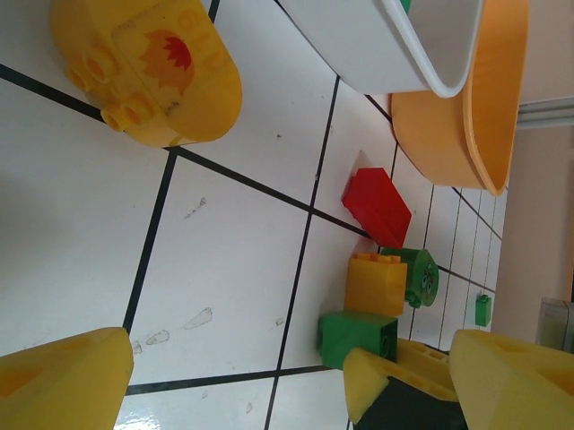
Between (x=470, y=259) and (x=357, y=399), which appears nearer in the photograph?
(x=357, y=399)

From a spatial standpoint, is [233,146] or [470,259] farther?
[470,259]

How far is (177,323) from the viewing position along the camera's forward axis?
0.16m

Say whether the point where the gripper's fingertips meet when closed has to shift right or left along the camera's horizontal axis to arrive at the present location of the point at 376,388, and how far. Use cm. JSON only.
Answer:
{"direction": "right", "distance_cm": 4.5}

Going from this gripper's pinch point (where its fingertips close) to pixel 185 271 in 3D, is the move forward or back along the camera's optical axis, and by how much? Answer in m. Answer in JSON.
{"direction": "forward", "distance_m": 0.064}

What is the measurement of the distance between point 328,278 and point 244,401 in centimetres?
9.4

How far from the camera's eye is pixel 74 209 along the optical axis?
0.12 meters

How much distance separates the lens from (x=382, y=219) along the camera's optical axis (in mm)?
247

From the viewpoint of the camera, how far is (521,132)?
75.0 centimetres

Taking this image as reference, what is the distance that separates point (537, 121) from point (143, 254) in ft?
2.78

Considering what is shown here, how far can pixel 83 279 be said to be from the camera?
126 millimetres

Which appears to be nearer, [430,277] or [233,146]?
[233,146]

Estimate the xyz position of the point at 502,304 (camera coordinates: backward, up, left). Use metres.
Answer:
(-0.681, -0.169, -0.421)

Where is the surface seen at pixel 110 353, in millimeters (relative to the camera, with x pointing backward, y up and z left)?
(-85, -33, 42)

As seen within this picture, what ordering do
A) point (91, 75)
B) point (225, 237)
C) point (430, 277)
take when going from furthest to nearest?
1. point (430, 277)
2. point (225, 237)
3. point (91, 75)

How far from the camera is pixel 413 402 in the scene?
0.549ft

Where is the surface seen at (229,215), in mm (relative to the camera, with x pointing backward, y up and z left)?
(-175, 1, 28)

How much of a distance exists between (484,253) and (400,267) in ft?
1.34

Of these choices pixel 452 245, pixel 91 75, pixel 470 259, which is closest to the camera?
pixel 91 75

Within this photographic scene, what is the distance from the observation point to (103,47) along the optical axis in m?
0.10

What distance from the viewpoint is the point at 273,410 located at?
20.8 centimetres

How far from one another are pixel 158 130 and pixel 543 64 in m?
0.74

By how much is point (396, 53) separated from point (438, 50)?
0.273ft

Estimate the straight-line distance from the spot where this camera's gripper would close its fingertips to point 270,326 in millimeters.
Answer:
112

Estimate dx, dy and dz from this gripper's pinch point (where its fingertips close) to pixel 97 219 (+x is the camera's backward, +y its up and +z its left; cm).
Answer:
(-3.5, 3.3, 7.0)

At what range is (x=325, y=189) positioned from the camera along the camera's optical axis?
0.23 meters

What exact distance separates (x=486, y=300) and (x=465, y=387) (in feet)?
1.81
